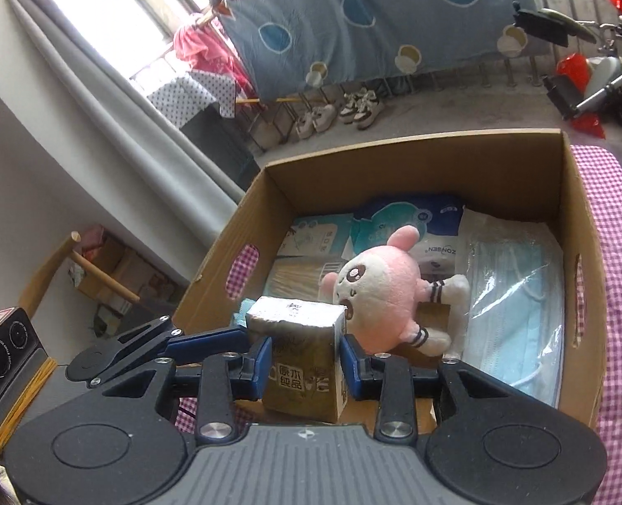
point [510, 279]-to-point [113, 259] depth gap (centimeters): 100
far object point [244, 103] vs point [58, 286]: point [244, 103]
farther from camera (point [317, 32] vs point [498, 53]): point [317, 32]
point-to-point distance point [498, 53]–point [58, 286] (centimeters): 255
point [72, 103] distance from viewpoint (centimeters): 81
